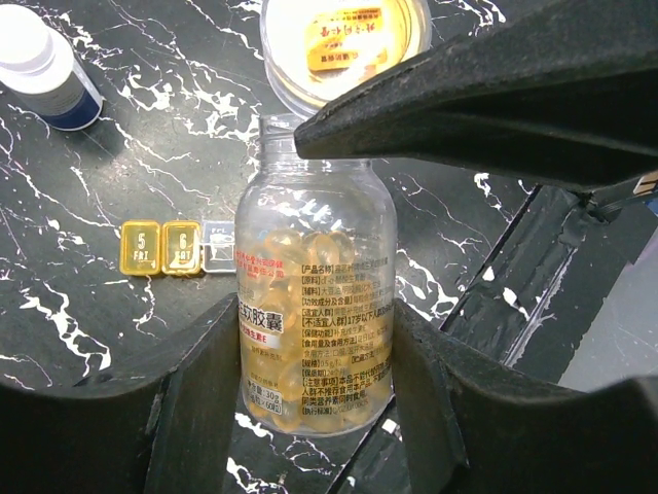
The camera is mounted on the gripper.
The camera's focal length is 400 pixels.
Verify: the spot at [71, 74] has smaller depth from the camera than the spot at [94, 255]. yes
whether the spot at [577, 102] is farther from the viewer than the spot at [359, 344] no
distance camera the spot at [22, 307] Its depth is about 30.1 centimetres.
Give me the range from the camera to the spot at [70, 261]. Maybe 31.2 centimetres.
Between the spot at [577, 102] and the spot at [94, 255], what's the distance? My estimate is 33.3 centimetres.
